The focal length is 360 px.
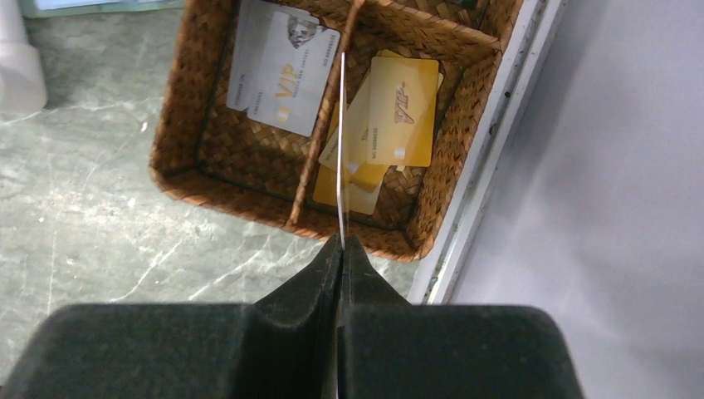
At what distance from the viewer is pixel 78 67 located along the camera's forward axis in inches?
11.24

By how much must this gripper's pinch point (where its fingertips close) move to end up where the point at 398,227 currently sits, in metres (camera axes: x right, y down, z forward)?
(0.040, 0.007, 0.168)

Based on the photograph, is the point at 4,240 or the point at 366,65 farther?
the point at 4,240

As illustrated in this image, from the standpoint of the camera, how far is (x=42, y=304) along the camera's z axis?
12.78 inches

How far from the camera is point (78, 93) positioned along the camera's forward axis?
0.289 m

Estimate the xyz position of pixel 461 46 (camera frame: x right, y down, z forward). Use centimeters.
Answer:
(7.0, -10.3, 24.6)

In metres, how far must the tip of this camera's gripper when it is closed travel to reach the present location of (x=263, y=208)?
0.131

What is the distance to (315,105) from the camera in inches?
11.51

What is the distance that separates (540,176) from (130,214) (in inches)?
13.52

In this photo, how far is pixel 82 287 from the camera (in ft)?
1.058

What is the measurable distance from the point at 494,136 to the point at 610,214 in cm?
14.4

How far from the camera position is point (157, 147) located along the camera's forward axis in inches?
8.73

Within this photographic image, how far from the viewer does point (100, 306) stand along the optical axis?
3.3 cm

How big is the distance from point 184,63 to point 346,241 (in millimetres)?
169

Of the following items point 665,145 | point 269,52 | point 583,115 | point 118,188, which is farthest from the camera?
point 118,188

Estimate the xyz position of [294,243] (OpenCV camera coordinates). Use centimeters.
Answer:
(-5.7, 4.1, 32.0)

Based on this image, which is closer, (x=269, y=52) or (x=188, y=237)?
(x=269, y=52)

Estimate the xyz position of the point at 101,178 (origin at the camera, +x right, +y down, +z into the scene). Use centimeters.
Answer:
(-21.8, -1.7, 30.3)

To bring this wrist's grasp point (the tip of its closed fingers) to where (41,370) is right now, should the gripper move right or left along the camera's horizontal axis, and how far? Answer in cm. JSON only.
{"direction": "left", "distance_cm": 2.1}

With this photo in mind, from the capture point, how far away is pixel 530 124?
0.312m

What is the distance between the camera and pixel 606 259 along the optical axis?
7.75 inches

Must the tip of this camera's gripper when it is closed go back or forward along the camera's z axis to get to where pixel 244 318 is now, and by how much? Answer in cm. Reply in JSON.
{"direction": "back", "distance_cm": 11.6}

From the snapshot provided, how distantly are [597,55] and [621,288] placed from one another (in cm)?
16.9

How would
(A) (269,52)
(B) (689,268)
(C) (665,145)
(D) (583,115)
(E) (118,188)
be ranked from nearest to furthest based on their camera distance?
1. (B) (689,268)
2. (C) (665,145)
3. (D) (583,115)
4. (A) (269,52)
5. (E) (118,188)

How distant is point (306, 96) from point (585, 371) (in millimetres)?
258

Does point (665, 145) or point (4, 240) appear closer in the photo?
point (665, 145)

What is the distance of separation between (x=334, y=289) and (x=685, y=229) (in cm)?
16.8
